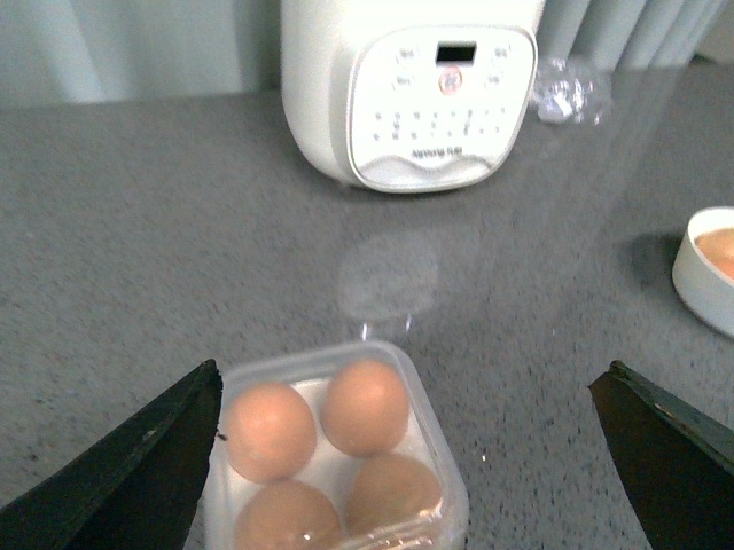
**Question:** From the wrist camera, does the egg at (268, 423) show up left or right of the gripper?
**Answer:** Left.

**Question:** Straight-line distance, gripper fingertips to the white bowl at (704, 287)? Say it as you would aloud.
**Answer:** Thirty-two centimetres.

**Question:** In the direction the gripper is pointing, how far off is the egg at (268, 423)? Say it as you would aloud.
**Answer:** Six centimetres.

